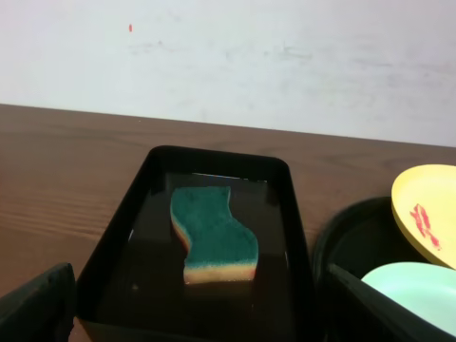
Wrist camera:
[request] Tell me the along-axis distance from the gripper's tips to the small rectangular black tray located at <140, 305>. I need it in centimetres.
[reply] That'd be 11.8 cm.
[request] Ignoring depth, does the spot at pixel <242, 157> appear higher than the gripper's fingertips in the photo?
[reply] Yes.
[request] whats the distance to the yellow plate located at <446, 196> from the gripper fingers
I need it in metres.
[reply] The yellow plate located at <446, 196> is 0.430 m away.
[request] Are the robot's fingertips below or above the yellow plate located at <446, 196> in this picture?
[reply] In the picture, the robot's fingertips are below the yellow plate located at <446, 196>.
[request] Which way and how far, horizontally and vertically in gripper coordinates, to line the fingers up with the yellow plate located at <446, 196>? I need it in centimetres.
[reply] In the gripper frame, pointing the fingers straight at the yellow plate located at <446, 196> calls for a shift of 31.4 cm right and 12.6 cm down.
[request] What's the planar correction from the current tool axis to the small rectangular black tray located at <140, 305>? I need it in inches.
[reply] The sideways and vertical offset from the gripper's axis to the small rectangular black tray located at <140, 305> is 2.0 in left and 5.9 in down.
